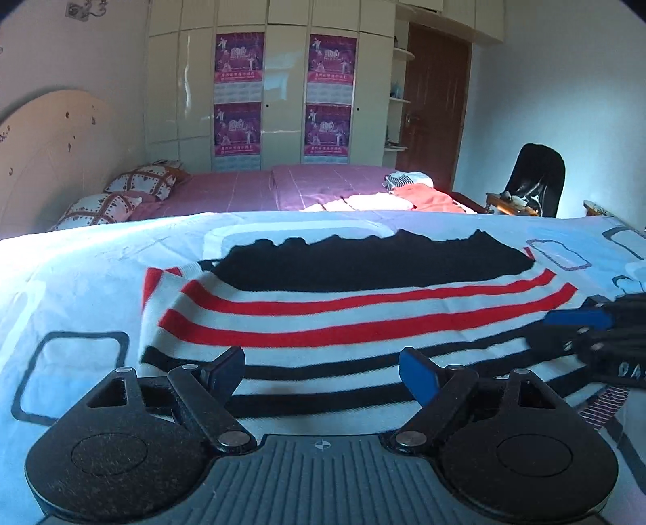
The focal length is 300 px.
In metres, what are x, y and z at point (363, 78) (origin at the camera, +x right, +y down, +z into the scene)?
(0.335, -1.712, 2.147)

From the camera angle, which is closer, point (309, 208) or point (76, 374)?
point (76, 374)

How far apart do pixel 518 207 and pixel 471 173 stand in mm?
1175

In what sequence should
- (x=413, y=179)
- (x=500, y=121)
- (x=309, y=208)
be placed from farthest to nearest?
1. (x=500, y=121)
2. (x=413, y=179)
3. (x=309, y=208)

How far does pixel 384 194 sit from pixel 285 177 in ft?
1.95

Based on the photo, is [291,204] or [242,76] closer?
[291,204]

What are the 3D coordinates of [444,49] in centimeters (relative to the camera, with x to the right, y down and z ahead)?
(134.2, -256.5, 243.5)

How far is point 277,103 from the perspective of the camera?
7.055ft

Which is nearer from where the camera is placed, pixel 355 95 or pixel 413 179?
pixel 413 179

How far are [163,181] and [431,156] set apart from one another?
2.86 metres

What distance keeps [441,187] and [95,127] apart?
3510mm

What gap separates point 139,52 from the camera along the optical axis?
4.904 ft

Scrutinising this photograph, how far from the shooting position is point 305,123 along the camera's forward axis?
7.522 feet

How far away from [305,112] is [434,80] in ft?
5.38

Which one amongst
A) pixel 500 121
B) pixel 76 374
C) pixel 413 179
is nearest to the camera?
pixel 76 374

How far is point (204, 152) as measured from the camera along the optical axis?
2.23m

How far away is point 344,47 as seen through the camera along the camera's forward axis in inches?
76.84

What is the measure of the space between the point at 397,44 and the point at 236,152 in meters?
1.90

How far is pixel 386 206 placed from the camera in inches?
49.81

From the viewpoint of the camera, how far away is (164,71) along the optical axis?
174.3 cm

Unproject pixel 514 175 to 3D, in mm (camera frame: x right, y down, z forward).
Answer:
(1780, -978, 2291)

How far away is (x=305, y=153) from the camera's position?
2.43 m

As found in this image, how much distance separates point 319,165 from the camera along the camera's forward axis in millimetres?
1969
